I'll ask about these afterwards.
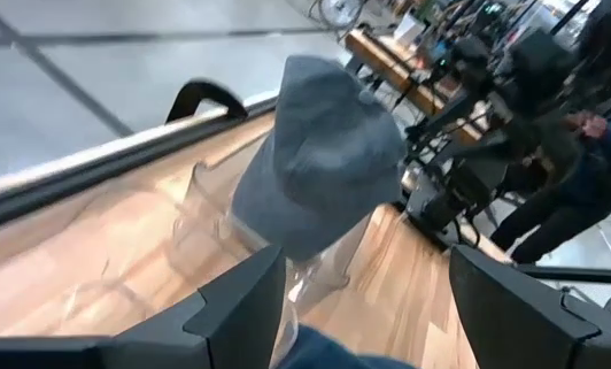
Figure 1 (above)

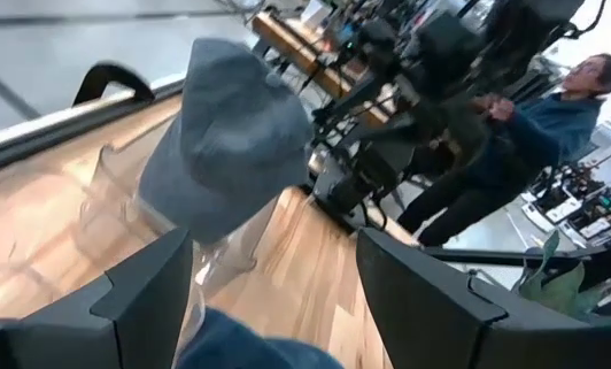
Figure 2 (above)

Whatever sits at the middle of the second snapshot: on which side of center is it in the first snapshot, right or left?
right

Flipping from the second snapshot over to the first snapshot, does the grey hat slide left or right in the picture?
right

